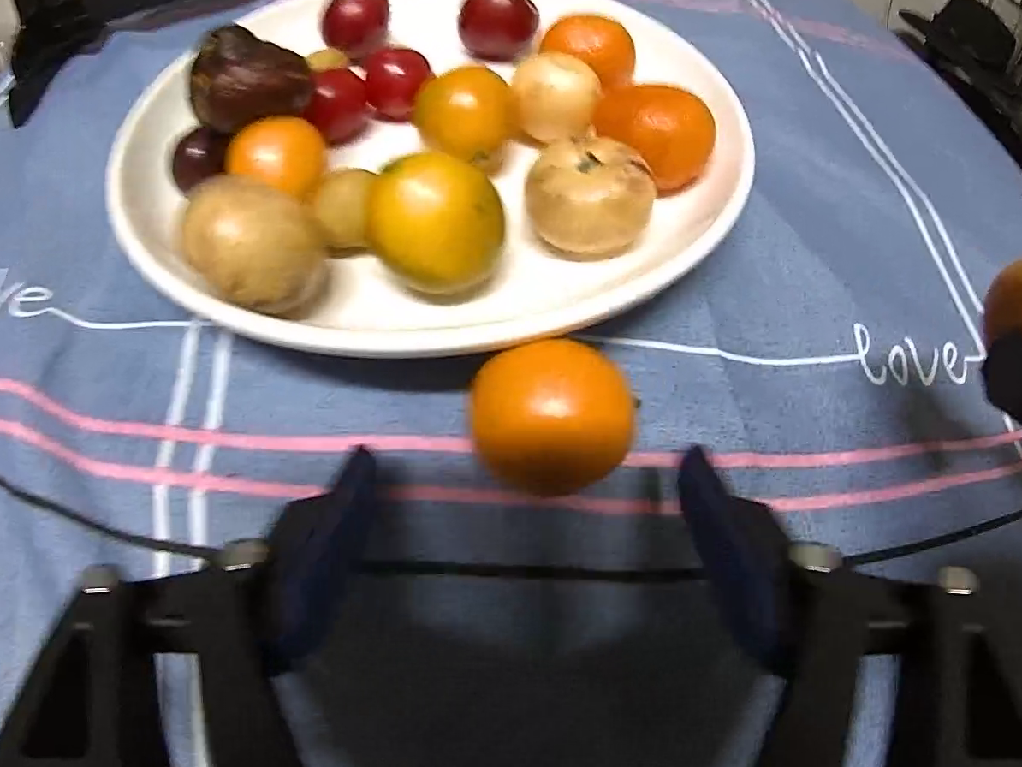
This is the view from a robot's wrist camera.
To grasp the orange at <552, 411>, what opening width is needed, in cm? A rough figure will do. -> Approx. 4 cm
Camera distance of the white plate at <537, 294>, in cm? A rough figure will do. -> Approx. 16 cm
